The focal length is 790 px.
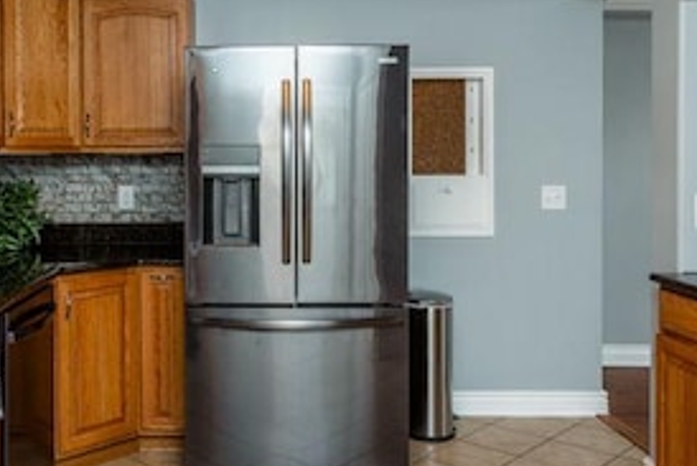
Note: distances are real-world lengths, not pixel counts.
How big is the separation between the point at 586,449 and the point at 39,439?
2.40 metres

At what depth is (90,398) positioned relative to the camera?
3.45 metres

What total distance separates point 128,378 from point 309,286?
99cm

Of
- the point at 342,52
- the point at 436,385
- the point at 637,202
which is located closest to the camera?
the point at 342,52

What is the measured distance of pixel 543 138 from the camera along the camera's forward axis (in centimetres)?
417

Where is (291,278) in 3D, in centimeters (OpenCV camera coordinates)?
(-24, 18, 330)

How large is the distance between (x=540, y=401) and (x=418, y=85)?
1.76 metres

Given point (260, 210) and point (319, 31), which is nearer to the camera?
point (260, 210)

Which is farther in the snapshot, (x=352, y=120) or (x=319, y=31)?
(x=319, y=31)

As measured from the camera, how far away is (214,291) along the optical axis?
3.32 meters

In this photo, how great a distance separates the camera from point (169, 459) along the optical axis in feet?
11.9

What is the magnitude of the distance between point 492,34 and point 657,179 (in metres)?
1.32

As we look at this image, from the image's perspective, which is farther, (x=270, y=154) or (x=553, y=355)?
(x=553, y=355)

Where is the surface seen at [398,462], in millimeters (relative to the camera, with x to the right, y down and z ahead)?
(200, 944, 3398)

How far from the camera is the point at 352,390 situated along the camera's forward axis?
336 cm

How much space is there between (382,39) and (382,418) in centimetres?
190

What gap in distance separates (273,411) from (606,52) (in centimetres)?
323

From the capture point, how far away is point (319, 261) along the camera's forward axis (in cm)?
330

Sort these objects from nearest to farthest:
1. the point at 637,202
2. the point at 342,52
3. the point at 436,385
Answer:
the point at 342,52 < the point at 436,385 < the point at 637,202

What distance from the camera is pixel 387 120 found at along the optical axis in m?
3.27

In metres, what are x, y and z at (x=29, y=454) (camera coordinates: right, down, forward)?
(-1.14, 0.78, 2.83)

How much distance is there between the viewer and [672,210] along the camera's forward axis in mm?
3041

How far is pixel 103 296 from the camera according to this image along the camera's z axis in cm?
347
